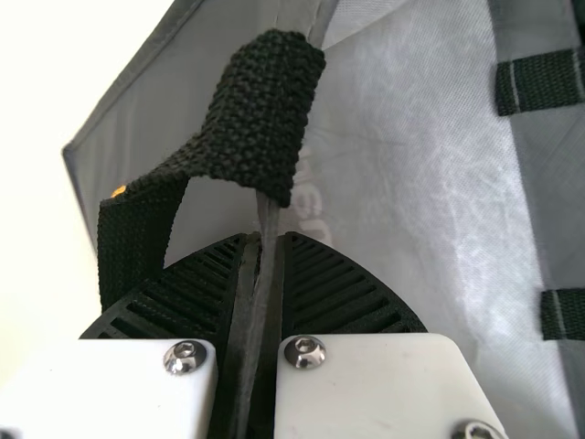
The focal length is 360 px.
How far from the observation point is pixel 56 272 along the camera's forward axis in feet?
1.258

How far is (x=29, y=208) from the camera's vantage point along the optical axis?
0.382m

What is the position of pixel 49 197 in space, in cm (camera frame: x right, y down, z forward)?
(-26.8, -2.4, 39.2)

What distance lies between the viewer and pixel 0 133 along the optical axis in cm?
37.9

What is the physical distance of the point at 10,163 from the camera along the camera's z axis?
37.9 centimetres

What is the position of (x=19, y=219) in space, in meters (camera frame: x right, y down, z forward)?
(-0.288, 0.000, 0.375)

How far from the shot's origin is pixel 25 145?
389 millimetres

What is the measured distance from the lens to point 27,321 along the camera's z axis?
1.189 feet

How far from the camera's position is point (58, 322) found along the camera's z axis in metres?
0.376

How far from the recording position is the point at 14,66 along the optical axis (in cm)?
39.4

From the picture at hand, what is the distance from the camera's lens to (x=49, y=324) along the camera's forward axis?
37.1 cm
